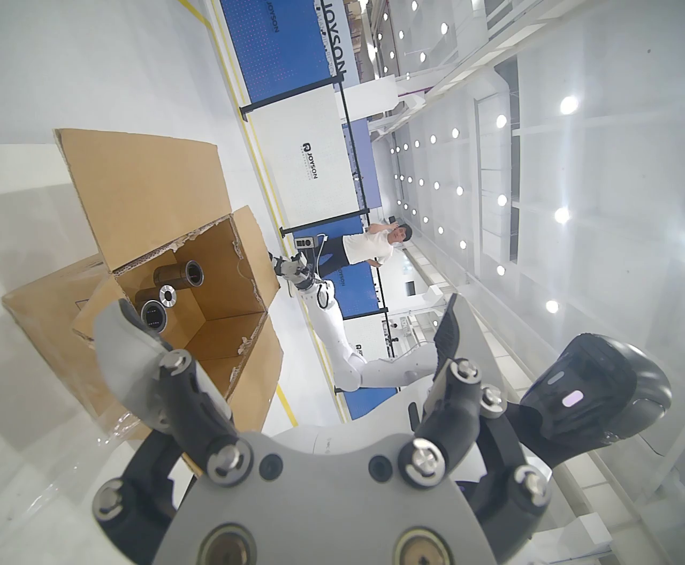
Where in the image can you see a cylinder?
(179, 275)

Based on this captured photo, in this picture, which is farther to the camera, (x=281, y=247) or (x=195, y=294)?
(x=281, y=247)

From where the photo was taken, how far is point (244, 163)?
264.0 cm

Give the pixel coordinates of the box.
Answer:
[151,176]

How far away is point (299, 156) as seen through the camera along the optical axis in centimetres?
287.6

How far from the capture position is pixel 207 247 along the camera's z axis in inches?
20.61

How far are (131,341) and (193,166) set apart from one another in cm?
36.6

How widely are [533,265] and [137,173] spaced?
6.854 metres

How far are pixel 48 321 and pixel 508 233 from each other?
284.12 inches

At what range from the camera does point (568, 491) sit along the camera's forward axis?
4.113 metres

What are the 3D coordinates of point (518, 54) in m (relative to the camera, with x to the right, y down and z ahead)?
(3.503, -4.269, 4.278)

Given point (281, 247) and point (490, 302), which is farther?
point (490, 302)

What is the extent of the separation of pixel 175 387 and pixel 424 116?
9.361 meters

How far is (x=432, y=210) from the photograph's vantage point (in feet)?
27.071

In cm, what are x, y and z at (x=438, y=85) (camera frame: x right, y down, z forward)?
(256.8, -469.5, 571.4)

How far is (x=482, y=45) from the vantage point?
4.389 meters

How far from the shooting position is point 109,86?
1.139 meters

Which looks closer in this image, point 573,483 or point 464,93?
point 573,483

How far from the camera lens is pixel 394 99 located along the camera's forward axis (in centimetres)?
586.8
